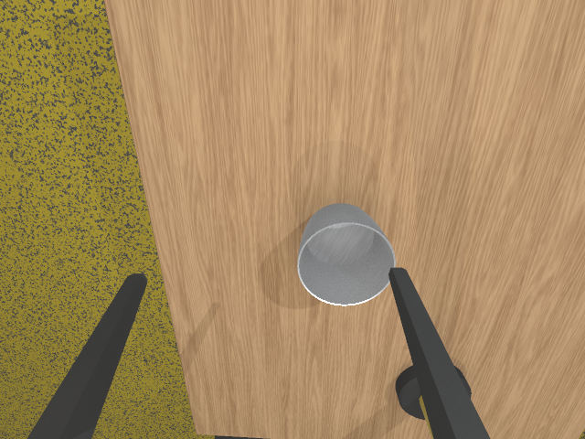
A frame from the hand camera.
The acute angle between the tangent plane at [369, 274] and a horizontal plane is 85 degrees.
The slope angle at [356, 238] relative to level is 0 degrees.
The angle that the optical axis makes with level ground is 66 degrees.
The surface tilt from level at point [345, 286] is 86 degrees.
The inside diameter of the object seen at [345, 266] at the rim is 0.081 m.
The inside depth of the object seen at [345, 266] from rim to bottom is 0.058 m.
